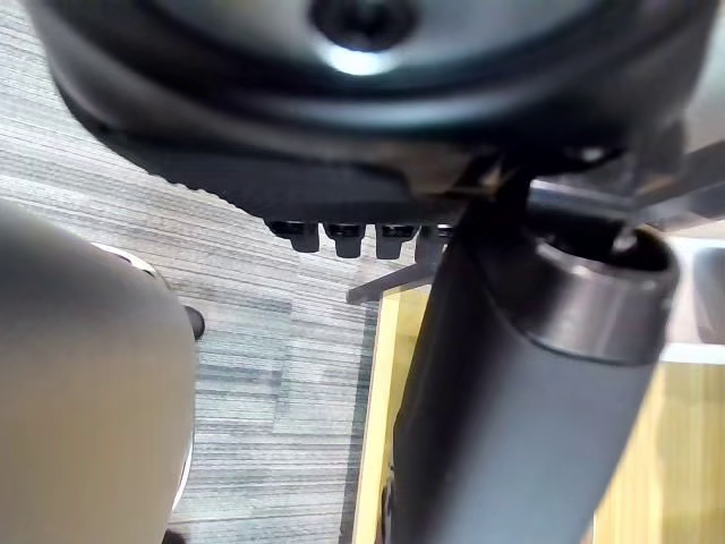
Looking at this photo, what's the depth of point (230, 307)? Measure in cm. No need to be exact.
Roughly 52 centimeters from the viewpoint.
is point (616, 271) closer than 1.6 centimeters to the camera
No
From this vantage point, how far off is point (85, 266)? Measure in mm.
Around 150 millimeters.
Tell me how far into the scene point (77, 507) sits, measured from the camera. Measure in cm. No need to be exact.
I'd say 12 centimeters.
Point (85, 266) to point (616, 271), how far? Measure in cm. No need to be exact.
The distance is about 19 centimeters.
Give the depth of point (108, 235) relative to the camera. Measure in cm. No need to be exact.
46 centimeters or so.
